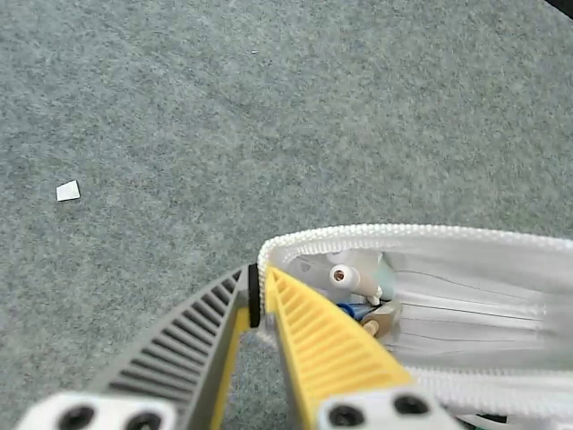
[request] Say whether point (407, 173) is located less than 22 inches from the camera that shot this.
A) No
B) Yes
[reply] B
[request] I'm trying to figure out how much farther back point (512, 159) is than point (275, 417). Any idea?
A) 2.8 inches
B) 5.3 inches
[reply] A
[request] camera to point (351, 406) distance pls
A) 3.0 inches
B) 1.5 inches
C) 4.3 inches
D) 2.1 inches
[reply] A
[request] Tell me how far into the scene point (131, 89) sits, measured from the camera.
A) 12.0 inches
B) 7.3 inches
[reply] A
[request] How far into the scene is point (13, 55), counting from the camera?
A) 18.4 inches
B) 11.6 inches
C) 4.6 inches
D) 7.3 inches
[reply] B
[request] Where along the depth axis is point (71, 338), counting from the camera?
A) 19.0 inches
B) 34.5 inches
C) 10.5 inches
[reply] C
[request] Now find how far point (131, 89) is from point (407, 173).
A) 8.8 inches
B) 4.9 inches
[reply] A
